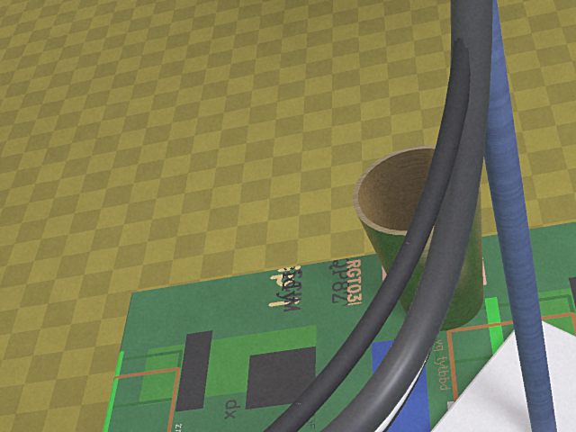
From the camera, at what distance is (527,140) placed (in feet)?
5.318

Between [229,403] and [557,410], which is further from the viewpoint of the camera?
[229,403]

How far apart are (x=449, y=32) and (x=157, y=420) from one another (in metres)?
1.513

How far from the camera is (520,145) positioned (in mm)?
1618

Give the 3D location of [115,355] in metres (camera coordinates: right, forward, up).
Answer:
(-0.286, 1.530, -0.230)

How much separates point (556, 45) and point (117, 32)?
1.083 meters

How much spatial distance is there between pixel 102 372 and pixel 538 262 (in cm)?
108.6

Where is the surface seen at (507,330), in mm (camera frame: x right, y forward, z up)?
(124, 523, -65)

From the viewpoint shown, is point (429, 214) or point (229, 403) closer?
point (429, 214)

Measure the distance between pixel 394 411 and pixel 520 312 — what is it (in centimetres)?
8.2

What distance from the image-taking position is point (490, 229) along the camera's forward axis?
1499mm

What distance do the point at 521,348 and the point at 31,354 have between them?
1316 millimetres

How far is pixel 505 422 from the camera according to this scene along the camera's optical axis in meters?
0.466

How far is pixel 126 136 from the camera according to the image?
197.0 centimetres

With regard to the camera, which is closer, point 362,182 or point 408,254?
point 408,254

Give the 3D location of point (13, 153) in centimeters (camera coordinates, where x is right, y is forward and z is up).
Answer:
(-60.6, 204.3, 13.8)

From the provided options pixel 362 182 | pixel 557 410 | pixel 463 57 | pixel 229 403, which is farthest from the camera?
pixel 229 403

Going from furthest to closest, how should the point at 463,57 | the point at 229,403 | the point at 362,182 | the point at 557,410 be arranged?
the point at 229,403, the point at 362,182, the point at 557,410, the point at 463,57

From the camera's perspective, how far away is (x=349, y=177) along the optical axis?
1.681m

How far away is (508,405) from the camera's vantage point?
0.472m

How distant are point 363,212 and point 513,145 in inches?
7.15

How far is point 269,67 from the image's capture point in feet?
6.585

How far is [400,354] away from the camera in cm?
32.5
